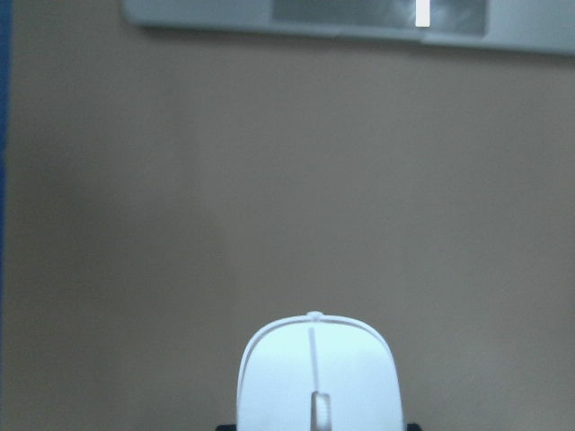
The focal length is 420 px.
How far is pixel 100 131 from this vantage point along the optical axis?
23.9 cm

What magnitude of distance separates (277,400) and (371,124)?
0.568 feet

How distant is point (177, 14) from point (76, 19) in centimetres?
5.7

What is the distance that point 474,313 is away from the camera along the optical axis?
0.263 meters

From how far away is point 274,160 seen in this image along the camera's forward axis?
24.9 cm

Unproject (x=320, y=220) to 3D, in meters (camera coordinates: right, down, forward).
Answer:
(0.020, 0.002, 0.254)

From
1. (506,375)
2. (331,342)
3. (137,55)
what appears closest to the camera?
(331,342)

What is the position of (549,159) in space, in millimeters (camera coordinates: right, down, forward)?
(172, -38, 272)

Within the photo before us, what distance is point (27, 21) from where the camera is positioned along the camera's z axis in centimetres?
23.4

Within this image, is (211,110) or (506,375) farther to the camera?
(506,375)

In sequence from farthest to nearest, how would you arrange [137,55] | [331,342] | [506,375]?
1. [506,375]
2. [137,55]
3. [331,342]

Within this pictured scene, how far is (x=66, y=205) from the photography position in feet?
0.783

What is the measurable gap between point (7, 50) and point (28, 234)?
104mm

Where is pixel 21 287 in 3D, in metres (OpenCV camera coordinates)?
(-0.152, 0.040, 0.237)

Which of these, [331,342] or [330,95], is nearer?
[331,342]

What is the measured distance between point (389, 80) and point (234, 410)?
0.731ft

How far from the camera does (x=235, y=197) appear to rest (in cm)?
24.8

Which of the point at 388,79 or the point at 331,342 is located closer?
the point at 331,342

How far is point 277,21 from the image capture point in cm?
24.7

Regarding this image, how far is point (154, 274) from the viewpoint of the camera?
0.244 metres

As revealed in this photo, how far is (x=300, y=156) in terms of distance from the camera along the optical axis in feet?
0.822

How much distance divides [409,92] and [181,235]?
0.539 ft

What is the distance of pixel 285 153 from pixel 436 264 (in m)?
0.117
